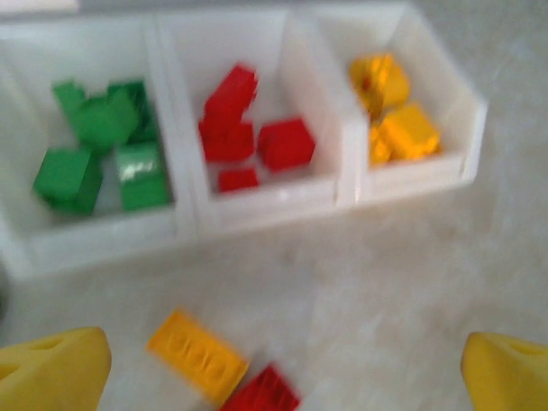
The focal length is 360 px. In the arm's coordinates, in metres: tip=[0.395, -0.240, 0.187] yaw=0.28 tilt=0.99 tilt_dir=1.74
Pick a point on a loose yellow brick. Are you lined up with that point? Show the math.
Loose yellow brick: at (196, 354)
Spot straight below the gripper: (244, 392)
Error right in the image ≈ -0.031 m
Error up in the image ≈ 0.022 m
Image right, in the arm's axes = (cos(yaw), sin(yaw)) = (cos(0.28), sin(0.28)) = (0.961, 0.276)
Image up, in the arm's axes = (-sin(yaw), cos(yaw)) = (-0.276, 0.961)
Move = error right × image right + error up × image up = -0.031 × (0.961, 0.276) + 0.022 × (-0.276, 0.961) = (-0.036, 0.013) m
Target = tip + move = (0.395, -0.240) + (-0.036, 0.013) = (0.359, -0.227) m
Length of the move = √((-0.036)² + 0.013²) = 0.038 m
Lined up (within 0.02 m)? 0.038 ≥ 0.02, so no
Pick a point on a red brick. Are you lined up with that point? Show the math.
Red brick: at (255, 404)
Spot straight below the gripper: (244, 392)
Error right in the image ≈ 0.008 m
Error up in the image ≈ -0.006 m
Image right, in the arm's axes = (cos(yaw), sin(yaw)) = (cos(0.28), sin(0.28)) = (0.961, 0.276)
Image up, in the arm's axes = (-sin(yaw), cos(yaw)) = (-0.276, 0.961)
Move = error right × image right + error up × image up = 0.008 × (0.961, 0.276) + (-0.006) × (-0.276, 0.961) = (0.009, -0.004) m
Target = tip + move = (0.395, -0.240) + (0.009, -0.004) = (0.404, -0.244) m
Length of the move = √(0.009² + (-0.004)²) = 0.010 m
Lined up (within 0.02 m)? 0.010 < 0.02, so yes
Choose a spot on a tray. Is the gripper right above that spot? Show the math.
Tray: at (270, 194)
Spot straight below the gripper: (244, 392)
Error right in the image ≈ 0.010 m
Error up in the image ≈ 0.128 m
Image right, in the arm's axes = (cos(yaw), sin(yaw)) = (cos(0.28), sin(0.28)) = (0.961, 0.276)
Image up, in the arm's axes = (-sin(yaw), cos(yaw)) = (-0.276, 0.961)
Move = error right × image right + error up × image up = 0.010 × (0.961, 0.276) + 0.128 × (-0.276, 0.961) = (-0.026, 0.126) m
Target = tip + move = (0.395, -0.240) + (-0.026, 0.126) = (0.369, -0.114) m
Length of the move = √((-0.026)² + 0.126²) = 0.129 m
Lined up (within 0.02 m)? 0.129 ≥ 0.02, so no
